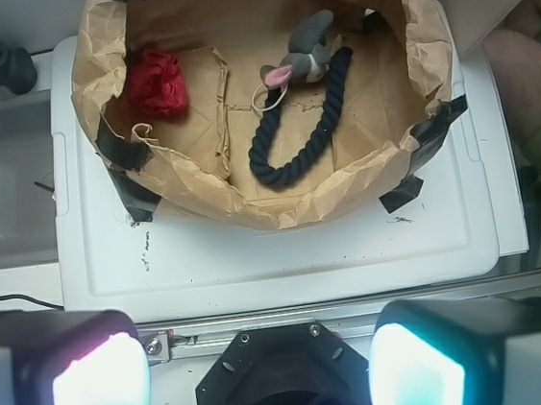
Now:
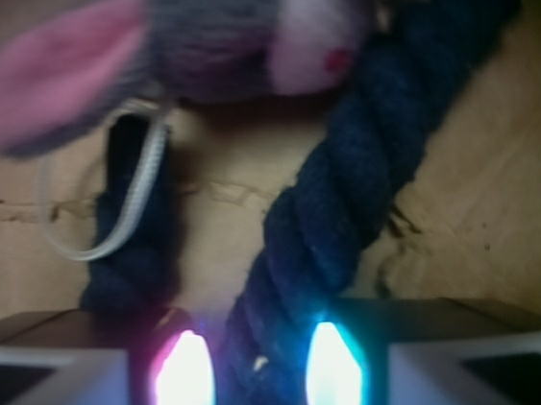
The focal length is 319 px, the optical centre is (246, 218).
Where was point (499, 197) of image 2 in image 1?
[356, 104]
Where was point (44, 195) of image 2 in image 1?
[248, 104]
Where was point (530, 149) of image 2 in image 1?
[364, 93]
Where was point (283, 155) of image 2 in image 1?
[305, 95]
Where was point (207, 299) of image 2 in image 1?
[288, 127]
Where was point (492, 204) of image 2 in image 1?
[354, 106]
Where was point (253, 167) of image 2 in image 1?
[298, 98]
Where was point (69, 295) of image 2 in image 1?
[255, 127]
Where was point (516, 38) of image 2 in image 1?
[361, 66]
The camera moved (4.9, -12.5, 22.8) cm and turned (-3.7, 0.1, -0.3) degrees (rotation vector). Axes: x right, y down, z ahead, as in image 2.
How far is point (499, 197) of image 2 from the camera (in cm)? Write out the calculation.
Same point in image 1: (356, 104)
Lens distortion: too large to triangulate
Estimated depth ≈ 6.9 cm
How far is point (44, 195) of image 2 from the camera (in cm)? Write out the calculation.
Same point in image 1: (248, 104)
Lens distortion: too large to triangulate
Estimated depth ≈ 7.2 cm
